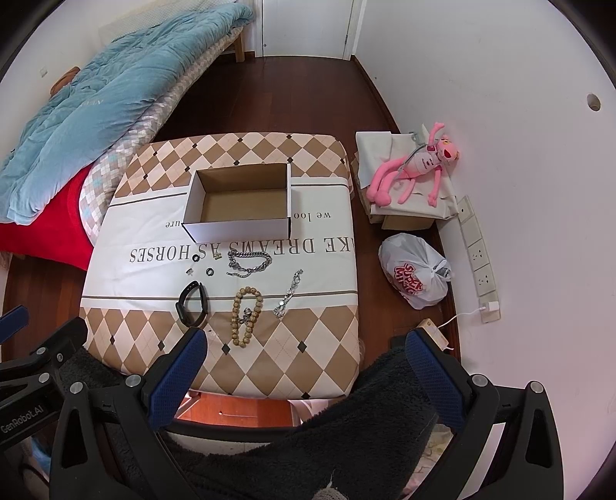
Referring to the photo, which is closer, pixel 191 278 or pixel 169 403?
pixel 169 403

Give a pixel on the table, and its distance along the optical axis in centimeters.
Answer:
[320, 339], 36.4 centimeters

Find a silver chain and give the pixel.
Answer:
(248, 262)

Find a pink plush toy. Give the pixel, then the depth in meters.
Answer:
(416, 165), 0.788 meters

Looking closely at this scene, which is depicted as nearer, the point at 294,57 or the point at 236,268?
the point at 236,268

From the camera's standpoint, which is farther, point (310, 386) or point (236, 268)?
point (236, 268)

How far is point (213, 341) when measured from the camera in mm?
347

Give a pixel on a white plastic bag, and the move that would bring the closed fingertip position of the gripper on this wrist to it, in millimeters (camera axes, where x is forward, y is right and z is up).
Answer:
[416, 275], offset (560, 345, -7)

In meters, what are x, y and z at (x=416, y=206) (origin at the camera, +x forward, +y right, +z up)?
(0.785, 0.405, 0.202)

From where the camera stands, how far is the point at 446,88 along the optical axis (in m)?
0.636

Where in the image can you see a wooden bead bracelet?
[246, 316]

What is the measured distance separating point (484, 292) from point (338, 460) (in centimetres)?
67.9

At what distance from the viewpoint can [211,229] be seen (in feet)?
1.210

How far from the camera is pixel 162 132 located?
115.0 centimetres

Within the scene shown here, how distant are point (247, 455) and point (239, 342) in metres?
0.192

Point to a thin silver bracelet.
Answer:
[289,294]

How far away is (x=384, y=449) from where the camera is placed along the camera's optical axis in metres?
0.242

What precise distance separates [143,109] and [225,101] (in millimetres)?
982

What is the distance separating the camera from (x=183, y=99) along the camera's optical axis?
1.309 m

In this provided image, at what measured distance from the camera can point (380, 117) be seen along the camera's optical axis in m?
1.327

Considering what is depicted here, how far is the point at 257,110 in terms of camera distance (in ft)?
4.111

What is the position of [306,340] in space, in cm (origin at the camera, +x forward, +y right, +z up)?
(36.2, 0.0, -12.4)

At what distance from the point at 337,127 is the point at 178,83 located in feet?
2.993
